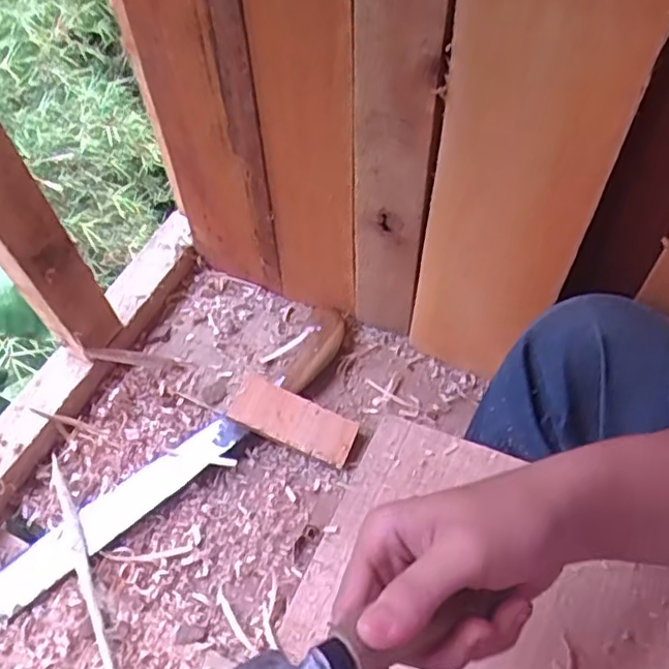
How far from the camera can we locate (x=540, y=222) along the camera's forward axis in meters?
0.47

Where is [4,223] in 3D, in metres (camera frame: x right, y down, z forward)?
(-0.252, -0.084, 0.509)

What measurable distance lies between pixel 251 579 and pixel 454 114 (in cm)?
41.2

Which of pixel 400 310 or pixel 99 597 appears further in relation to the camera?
pixel 400 310

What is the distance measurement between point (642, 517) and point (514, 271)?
24.4cm

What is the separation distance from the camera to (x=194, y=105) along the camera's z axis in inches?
21.90

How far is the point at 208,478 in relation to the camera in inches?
24.64

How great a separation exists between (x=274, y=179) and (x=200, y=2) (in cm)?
16.0

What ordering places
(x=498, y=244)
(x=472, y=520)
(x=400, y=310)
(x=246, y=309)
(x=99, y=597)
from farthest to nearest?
(x=246, y=309) → (x=400, y=310) → (x=99, y=597) → (x=498, y=244) → (x=472, y=520)

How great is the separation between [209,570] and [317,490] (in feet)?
0.39

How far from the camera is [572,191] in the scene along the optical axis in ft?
1.43

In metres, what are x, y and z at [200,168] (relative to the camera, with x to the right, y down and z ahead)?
(-0.125, -0.155, 0.622)

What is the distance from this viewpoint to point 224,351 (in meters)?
0.71

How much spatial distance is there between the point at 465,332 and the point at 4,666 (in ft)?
1.55

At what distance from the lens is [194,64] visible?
1.701 ft

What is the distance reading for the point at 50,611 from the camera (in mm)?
567

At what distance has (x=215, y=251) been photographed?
28.61 inches

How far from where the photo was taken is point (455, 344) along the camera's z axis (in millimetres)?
611

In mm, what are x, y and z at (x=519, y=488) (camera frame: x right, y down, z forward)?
(83, 69, 305)

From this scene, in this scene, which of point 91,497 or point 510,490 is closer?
point 510,490

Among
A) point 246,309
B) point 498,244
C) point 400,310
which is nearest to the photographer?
point 498,244

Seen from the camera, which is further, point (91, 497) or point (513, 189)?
point (91, 497)

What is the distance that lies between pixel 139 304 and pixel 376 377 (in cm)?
26.0
